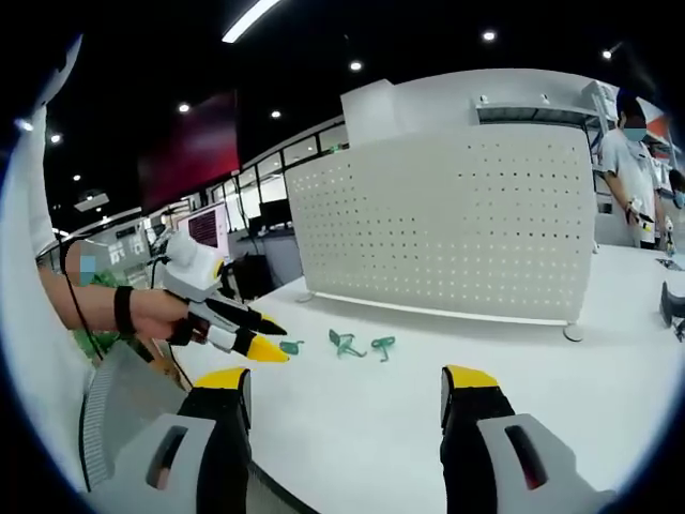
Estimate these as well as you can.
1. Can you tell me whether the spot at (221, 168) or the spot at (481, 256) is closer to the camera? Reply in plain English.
The spot at (481, 256) is closer to the camera.
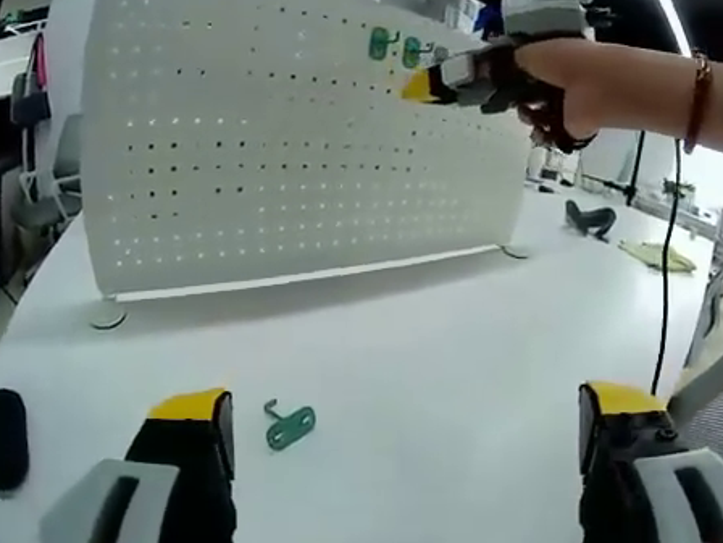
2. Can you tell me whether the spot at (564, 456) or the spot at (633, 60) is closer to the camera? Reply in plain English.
The spot at (633, 60) is closer to the camera.
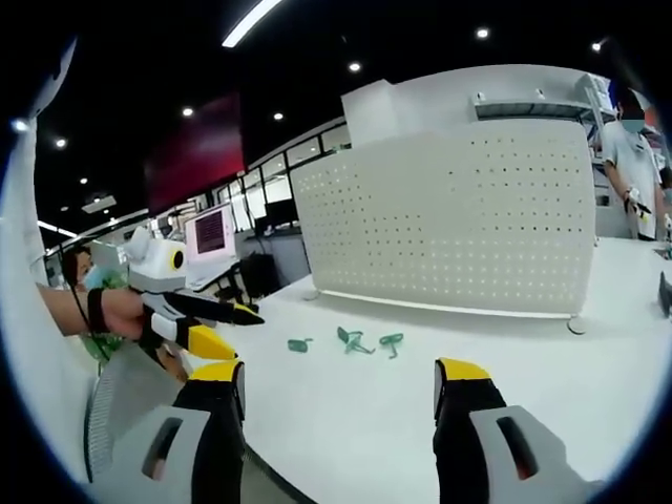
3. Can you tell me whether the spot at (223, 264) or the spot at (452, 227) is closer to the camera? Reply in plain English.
The spot at (452, 227) is closer to the camera.
